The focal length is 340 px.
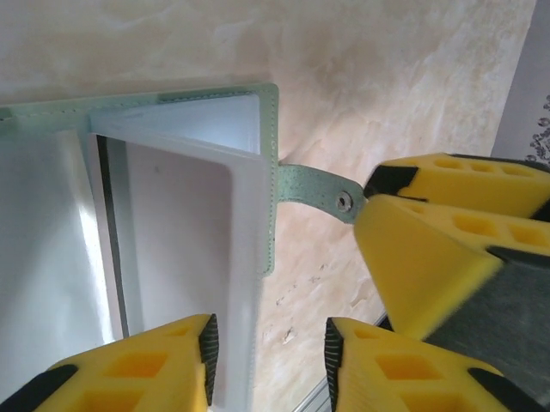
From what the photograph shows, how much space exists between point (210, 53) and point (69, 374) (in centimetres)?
11.4

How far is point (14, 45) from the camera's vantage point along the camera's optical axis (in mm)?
89

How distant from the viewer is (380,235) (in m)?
0.100

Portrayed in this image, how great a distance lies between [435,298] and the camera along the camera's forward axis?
0.083 metres

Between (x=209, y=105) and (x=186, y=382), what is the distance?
3.83 inches

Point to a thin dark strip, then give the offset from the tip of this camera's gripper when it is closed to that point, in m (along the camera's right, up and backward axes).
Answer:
[112,241], offset (-0.056, 0.023, -0.025)

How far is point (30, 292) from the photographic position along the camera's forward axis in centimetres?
10.5

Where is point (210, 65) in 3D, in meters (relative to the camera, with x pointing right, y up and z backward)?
(-0.023, 0.056, -0.131)

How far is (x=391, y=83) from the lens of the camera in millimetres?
234

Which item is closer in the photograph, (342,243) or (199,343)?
(199,343)

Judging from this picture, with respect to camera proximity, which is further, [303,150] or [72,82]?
[303,150]

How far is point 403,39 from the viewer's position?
0.226 meters

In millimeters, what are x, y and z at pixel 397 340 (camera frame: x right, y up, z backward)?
(29, -29, -75)

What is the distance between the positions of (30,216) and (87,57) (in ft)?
0.165

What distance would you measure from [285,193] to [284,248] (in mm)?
39

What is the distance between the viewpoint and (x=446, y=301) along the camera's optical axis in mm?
81

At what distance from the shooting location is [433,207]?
0.096 m

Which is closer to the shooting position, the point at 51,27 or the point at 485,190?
the point at 51,27
